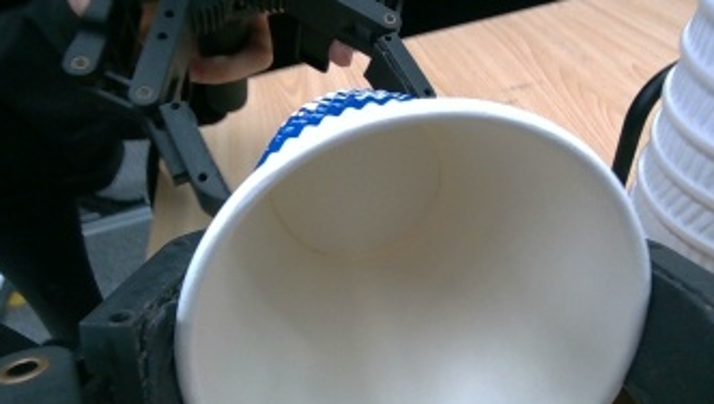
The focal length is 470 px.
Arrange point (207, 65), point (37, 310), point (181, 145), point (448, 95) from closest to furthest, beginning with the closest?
point (181, 145) → point (207, 65) → point (448, 95) → point (37, 310)

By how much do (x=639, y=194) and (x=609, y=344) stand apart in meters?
0.102

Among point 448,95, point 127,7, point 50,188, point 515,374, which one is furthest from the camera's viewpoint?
point 448,95

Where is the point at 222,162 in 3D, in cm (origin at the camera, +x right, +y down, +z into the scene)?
(-11.2, -3.3, 39.5)

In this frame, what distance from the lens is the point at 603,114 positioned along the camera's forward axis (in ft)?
1.171

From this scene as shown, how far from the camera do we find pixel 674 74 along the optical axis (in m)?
0.138

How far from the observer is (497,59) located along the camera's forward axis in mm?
449

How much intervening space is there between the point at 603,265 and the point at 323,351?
5.4 cm

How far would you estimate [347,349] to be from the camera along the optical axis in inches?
3.73

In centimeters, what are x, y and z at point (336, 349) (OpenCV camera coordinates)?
(-0.4, 3.0, 9.4)

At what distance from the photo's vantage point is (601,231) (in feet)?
0.234

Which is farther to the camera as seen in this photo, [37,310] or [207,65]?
[37,310]

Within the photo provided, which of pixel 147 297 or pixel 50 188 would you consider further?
pixel 50 188

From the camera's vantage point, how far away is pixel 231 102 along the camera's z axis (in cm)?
26.1

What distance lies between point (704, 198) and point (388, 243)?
0.298ft

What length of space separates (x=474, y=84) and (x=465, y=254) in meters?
0.354

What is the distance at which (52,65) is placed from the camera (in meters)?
0.275

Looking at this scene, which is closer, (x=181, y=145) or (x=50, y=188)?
(x=181, y=145)

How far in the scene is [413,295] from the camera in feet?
0.330

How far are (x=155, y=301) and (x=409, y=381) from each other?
0.175 ft

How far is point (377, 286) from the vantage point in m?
0.103

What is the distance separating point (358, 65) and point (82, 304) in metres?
0.380

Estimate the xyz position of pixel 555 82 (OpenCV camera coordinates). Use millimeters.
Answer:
(171, -103, 402)
